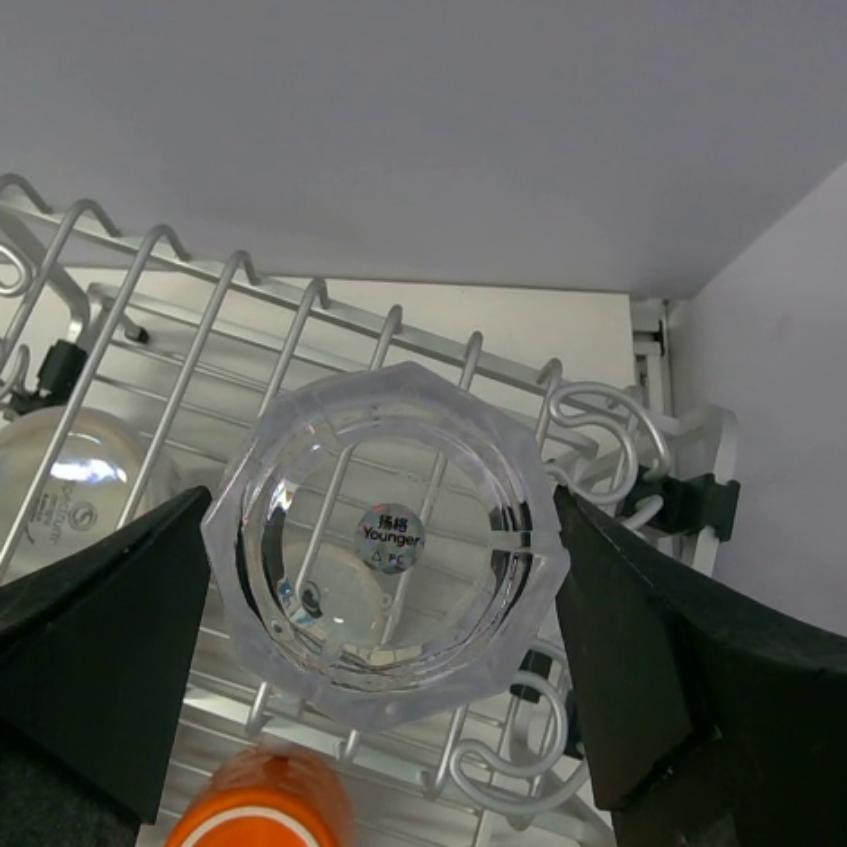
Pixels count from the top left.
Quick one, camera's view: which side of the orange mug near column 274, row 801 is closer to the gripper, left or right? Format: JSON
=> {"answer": "right"}
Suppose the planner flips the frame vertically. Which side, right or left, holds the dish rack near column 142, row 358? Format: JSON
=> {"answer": "left"}
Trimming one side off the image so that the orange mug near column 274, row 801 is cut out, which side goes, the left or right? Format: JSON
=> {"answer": "left"}
